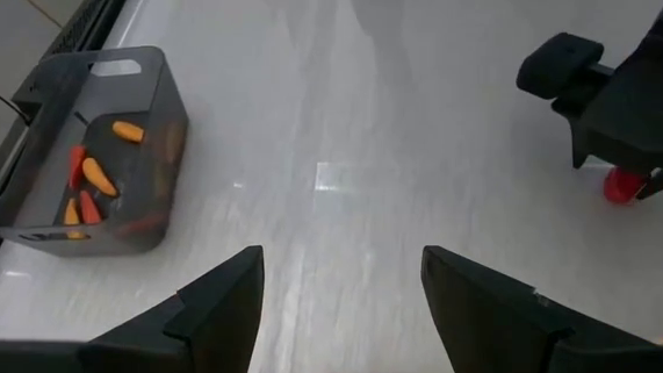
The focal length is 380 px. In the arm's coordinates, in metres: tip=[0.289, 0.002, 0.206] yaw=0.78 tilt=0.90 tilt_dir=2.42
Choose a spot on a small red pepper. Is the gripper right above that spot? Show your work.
Small red pepper: pixel (77, 151)
Where the gripper would land: (349, 371)
Gap right in the image ≈ -0.279 m
Gap up in the image ≈ 0.216 m
Image right, in the arm's axes = (cos(yaw), sin(yaw)) = (cos(0.78), sin(0.78)) = (0.711, 0.703)
Image up, in the arm's axes = (-sin(yaw), cos(yaw)) = (-0.703, 0.711)
Move = gap right * image right + gap up * image up = -0.279 * (0.711, 0.703) + 0.216 * (-0.703, 0.711) = (-0.350, -0.043) m
New position = tip + move = (0.289, 0.002) + (-0.350, -0.043) = (-0.061, -0.041) m
Length of the move = sqrt((-0.350)^2 + (-0.043)^2) = 0.353 m
Lined up (within 0.02 m)? 0.353 >= 0.02, so no
